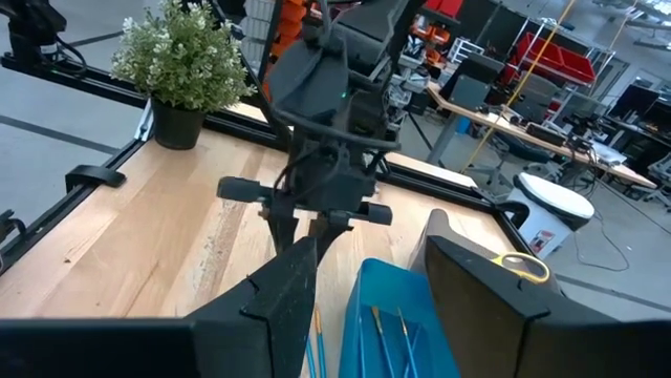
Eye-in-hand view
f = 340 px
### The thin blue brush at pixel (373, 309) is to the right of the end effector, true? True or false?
True

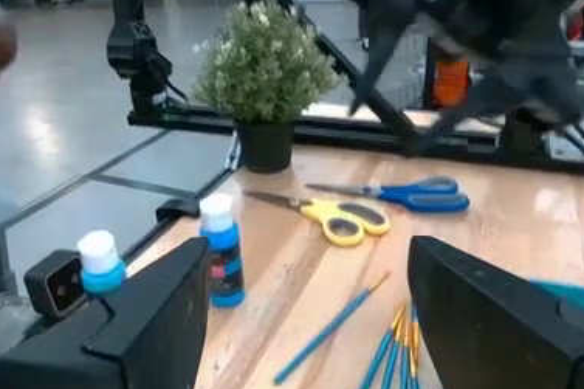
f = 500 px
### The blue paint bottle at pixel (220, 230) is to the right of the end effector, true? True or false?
False

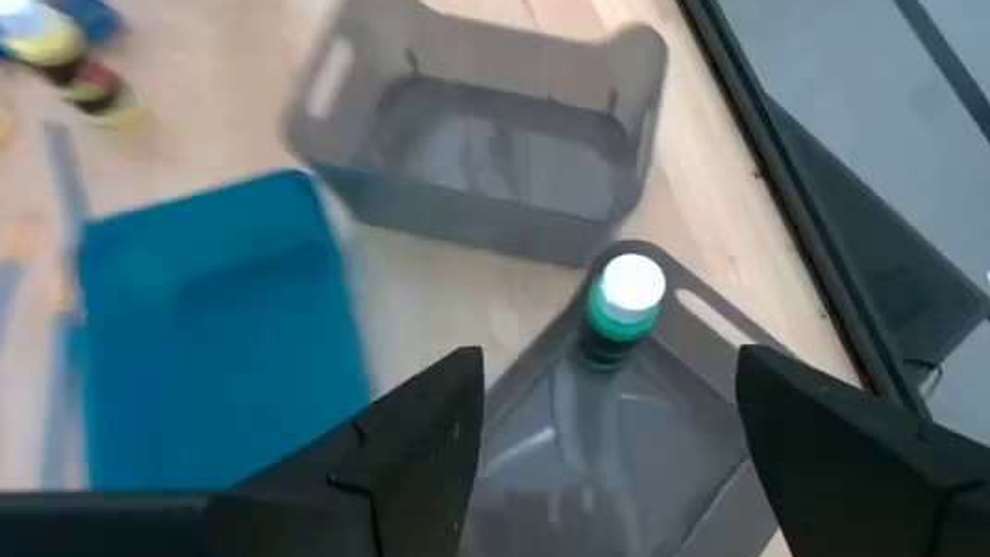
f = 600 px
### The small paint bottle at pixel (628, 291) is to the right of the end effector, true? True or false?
True

